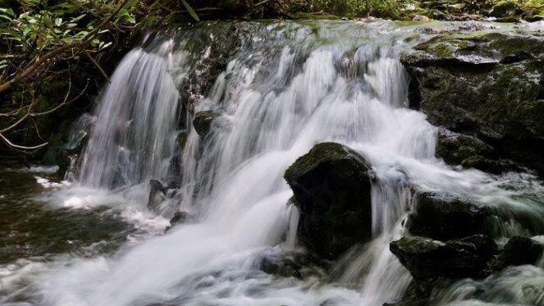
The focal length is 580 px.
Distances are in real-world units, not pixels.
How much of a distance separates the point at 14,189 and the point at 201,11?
4.39 metres

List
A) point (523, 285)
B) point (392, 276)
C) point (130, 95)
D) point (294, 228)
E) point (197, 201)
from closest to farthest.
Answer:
point (523, 285) < point (392, 276) < point (294, 228) < point (197, 201) < point (130, 95)

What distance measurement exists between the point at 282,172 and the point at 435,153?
1.84 metres

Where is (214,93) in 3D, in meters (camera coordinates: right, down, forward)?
(-0.88, -0.92, 9.06)

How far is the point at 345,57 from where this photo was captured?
8078mm

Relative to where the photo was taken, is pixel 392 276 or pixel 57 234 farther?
pixel 57 234

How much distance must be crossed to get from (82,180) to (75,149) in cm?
71

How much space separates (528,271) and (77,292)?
13.0 ft

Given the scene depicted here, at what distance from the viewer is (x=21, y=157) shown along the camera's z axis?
10533mm

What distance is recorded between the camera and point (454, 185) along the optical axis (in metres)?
5.67

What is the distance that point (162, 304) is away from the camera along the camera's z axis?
5.07 meters

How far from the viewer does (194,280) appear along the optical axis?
561 centimetres

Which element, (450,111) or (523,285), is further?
(450,111)

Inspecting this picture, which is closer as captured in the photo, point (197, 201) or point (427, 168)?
point (427, 168)

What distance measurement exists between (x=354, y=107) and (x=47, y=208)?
4424mm

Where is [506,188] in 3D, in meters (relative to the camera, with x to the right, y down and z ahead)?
(2.30, 0.35, 5.60)

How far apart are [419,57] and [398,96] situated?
557 millimetres

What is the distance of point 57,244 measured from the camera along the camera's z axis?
264 inches

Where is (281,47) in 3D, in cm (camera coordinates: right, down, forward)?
(14, -157, 882)

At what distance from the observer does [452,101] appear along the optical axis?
6.83 metres

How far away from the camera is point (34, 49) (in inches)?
267

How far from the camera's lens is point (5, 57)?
647cm

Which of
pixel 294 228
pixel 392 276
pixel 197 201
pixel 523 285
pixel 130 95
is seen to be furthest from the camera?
pixel 130 95
